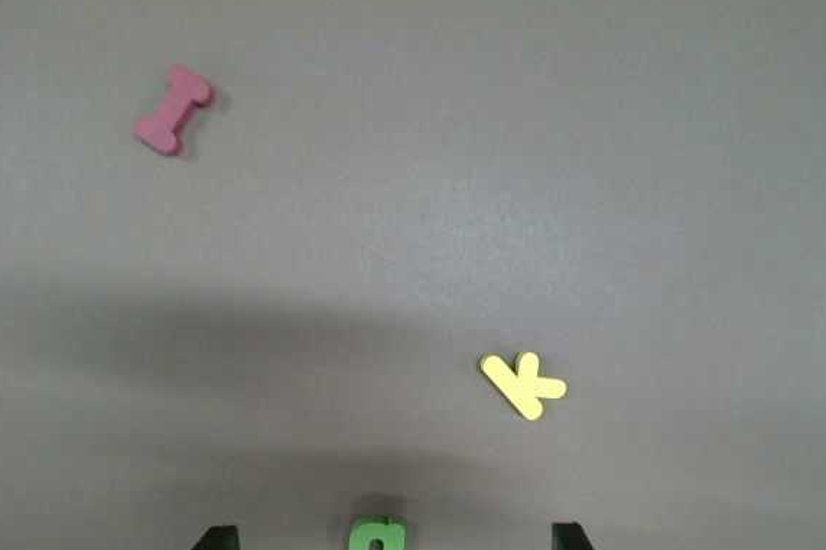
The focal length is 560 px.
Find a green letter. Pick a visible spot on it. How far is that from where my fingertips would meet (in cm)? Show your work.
Where the fingertips would meet: pixel (396, 534), depth ≈ 16.4 cm
Green letter: pixel (387, 530), depth ≈ 23.1 cm
Forward = object depth - fingertip depth = 23.1 - 16.4 = 6.7 cm
Right of the fingertips ≈ -0.8 cm
Down from the fingertips ≈ 2.3 cm
Total distance = √(forward² + right² + down²) = √(6.7² + (-0.8)² + 2.3²) = 7.1 cm
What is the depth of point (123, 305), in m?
0.221
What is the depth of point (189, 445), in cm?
22.8
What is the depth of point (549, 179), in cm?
23.5
